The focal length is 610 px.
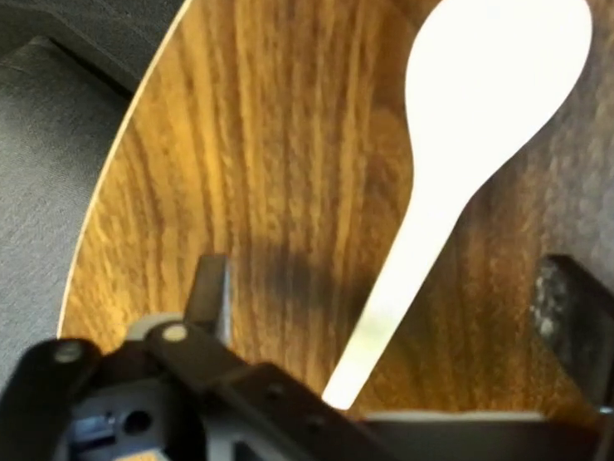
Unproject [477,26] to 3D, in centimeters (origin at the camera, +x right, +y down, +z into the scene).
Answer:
(3.9, -4.7, 14.2)

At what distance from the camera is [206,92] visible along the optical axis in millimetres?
153

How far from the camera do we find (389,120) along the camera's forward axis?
0.518ft

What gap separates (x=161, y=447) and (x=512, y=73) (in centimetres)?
11.4

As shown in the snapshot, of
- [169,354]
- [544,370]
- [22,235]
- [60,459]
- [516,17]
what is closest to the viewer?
[60,459]

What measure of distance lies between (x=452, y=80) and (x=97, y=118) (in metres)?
0.992

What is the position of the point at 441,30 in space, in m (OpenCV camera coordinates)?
(0.031, -0.047, 0.143)

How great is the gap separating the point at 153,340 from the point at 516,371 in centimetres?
13.8

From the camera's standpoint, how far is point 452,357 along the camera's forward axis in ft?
0.673

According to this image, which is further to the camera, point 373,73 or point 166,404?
point 373,73

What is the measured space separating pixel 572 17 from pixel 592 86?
0.069ft

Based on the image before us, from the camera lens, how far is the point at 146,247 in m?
0.181

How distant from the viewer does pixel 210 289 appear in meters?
0.136

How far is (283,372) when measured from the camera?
0.324ft

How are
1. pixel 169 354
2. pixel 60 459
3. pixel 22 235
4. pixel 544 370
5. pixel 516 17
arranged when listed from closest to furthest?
pixel 60 459 → pixel 169 354 → pixel 516 17 → pixel 544 370 → pixel 22 235

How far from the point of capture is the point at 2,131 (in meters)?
0.936

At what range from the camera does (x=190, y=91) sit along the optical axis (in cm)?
15.3

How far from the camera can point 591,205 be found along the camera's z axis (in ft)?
0.565

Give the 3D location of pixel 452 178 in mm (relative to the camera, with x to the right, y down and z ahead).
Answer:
(38, -14, 162)

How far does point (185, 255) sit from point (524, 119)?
10.1cm

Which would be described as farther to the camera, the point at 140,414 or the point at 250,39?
the point at 250,39

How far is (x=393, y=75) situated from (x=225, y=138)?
0.046 m

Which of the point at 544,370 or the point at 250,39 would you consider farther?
the point at 544,370
